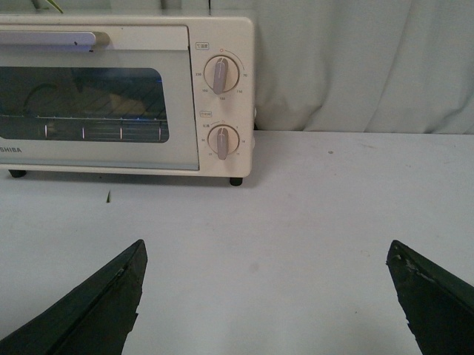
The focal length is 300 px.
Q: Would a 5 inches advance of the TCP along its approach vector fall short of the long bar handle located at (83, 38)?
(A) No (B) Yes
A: B
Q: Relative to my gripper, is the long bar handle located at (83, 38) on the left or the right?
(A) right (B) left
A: B
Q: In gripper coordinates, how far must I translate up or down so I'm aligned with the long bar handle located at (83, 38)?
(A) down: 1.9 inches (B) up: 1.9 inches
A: B
